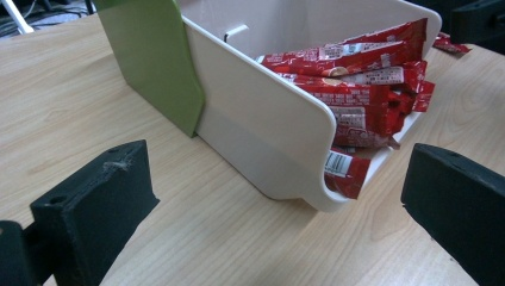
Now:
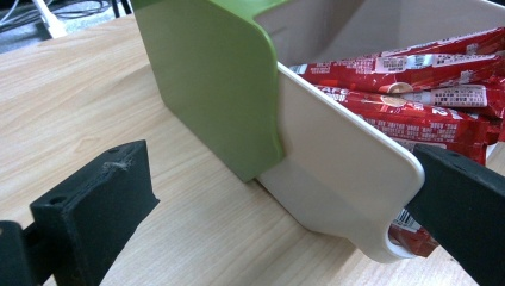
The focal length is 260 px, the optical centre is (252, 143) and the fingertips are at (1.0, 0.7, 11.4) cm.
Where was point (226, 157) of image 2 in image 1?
[175, 119]
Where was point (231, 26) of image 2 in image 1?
out of view
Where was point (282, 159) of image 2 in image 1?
[206, 105]
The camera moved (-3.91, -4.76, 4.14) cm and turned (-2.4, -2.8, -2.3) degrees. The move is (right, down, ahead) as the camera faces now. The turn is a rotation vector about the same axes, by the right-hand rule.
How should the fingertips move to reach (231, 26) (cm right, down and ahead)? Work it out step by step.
In image 1: out of view, so can't triangulate
Depth ≈ 11.0 cm
Right of the camera = (x − centre x) × depth ÷ focal length = (231 − 252) × 11.0 ÷ 260 = -0.9 cm
Down from the camera = (y − centre y) × depth ÷ focal length = (26 − 143) × 11.0 ÷ 260 = -5.0 cm
From the fingertips = (right, down, depth) − fingertips = (-0.9, -5.0, 11.0) − (1.0, 0.7, 11.4) = (-1.9, -5.7, -0.4) cm
Between the fingers? no
